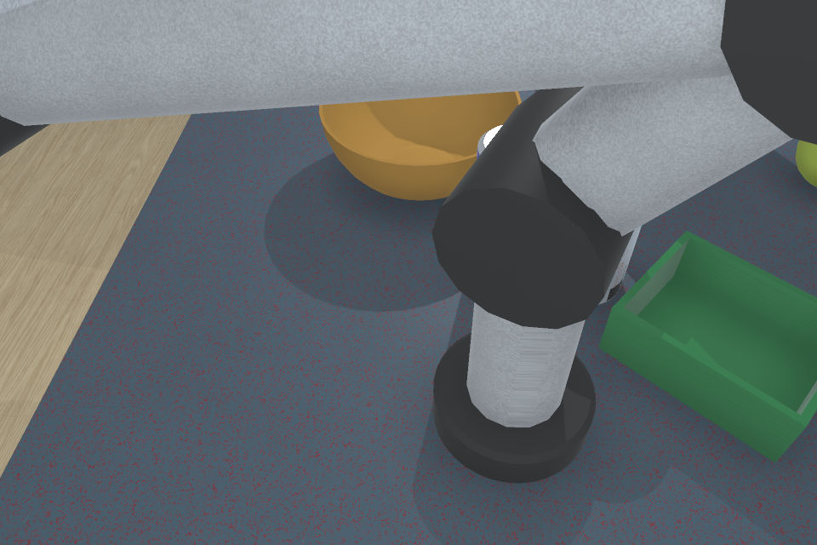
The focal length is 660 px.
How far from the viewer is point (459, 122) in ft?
2.196

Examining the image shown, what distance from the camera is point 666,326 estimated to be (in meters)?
0.513

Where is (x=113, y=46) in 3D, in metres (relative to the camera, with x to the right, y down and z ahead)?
(-0.110, -0.084, 0.246)

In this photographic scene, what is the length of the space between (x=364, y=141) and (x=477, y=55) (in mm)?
452

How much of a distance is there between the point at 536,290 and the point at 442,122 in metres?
0.411

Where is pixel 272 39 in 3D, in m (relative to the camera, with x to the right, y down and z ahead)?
(-0.047, -0.080, 0.227)

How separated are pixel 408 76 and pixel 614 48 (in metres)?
0.068

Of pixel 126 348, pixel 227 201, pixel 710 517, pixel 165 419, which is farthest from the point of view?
pixel 227 201

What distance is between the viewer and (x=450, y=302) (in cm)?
53.6

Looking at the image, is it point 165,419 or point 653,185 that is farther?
point 165,419

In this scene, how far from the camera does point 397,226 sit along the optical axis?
59.8 cm

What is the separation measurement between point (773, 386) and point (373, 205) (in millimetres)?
359

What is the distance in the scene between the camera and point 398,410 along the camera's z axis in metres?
0.470

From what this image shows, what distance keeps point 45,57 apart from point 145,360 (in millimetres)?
294

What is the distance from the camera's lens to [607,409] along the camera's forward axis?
0.468 metres

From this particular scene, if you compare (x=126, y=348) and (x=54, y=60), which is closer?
(x=54, y=60)

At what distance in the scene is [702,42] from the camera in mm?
195

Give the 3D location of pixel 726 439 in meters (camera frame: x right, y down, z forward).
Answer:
(0.218, 0.114, 0.450)

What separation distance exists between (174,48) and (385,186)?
1.086ft

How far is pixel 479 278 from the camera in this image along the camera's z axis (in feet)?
1.032

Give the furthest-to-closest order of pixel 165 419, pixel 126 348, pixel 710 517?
pixel 126 348 > pixel 165 419 > pixel 710 517

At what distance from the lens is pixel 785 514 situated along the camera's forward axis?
41.5 cm

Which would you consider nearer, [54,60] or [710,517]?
[54,60]
